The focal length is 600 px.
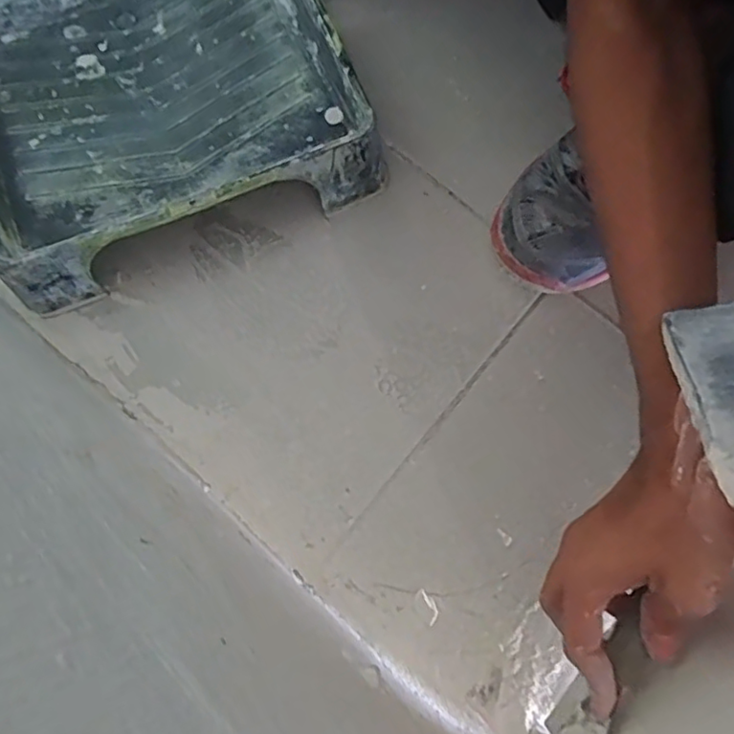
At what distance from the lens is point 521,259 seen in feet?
1.43

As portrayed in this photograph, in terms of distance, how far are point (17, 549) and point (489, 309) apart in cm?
36.1

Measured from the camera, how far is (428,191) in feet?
1.57

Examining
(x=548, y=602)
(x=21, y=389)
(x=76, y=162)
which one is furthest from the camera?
(x=76, y=162)

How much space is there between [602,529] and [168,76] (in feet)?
1.41

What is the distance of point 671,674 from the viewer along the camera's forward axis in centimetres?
34.9

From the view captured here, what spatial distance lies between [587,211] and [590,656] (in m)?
0.29

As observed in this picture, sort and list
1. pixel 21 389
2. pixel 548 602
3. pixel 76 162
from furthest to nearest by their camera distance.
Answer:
pixel 76 162 > pixel 548 602 > pixel 21 389

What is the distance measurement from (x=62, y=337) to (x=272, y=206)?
0.19 metres

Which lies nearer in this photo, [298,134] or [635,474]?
[635,474]

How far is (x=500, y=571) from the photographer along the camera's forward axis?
0.44m

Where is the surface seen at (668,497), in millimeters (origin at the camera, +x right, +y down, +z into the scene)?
(148, 63, 311)

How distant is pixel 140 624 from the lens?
218 mm

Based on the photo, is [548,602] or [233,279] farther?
[233,279]

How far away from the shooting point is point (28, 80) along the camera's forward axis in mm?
435

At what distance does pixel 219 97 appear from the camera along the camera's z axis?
43.4 centimetres

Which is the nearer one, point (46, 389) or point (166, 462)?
point (46, 389)

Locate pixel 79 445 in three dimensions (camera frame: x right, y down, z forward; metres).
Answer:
(-0.157, 0.042, 0.320)

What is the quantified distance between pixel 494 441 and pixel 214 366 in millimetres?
217

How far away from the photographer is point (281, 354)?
454mm

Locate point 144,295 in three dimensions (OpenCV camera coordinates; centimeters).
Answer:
(-17.4, -5.7, 45.3)

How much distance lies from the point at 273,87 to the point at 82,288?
0.21 metres

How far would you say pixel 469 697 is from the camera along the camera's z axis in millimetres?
431
